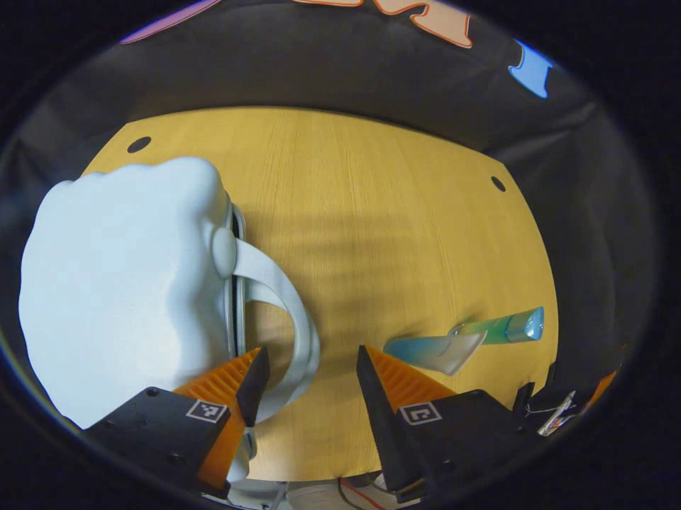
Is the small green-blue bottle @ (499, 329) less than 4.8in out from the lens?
Nope.
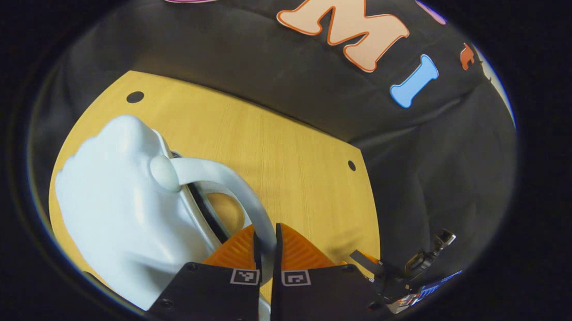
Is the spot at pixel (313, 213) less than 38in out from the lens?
Yep.
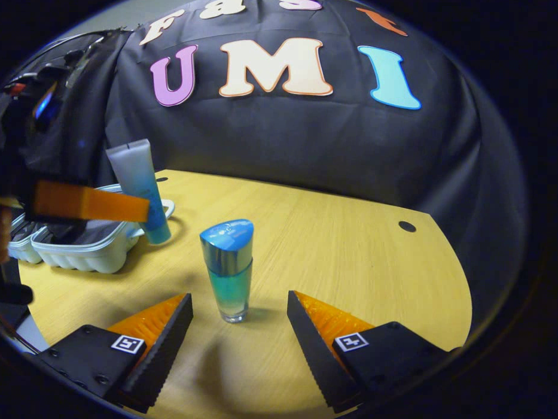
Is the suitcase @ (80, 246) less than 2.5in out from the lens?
Nope.
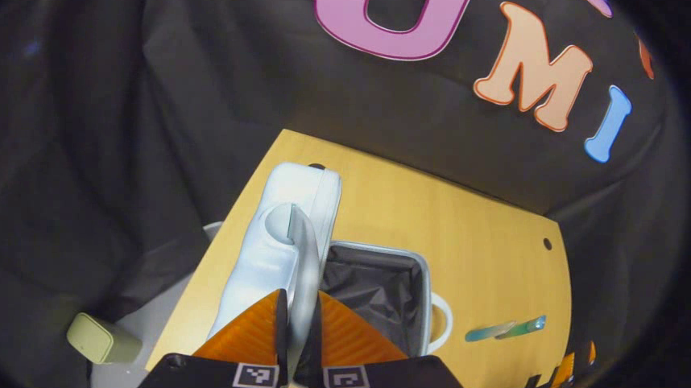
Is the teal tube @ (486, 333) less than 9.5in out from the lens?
Nope.
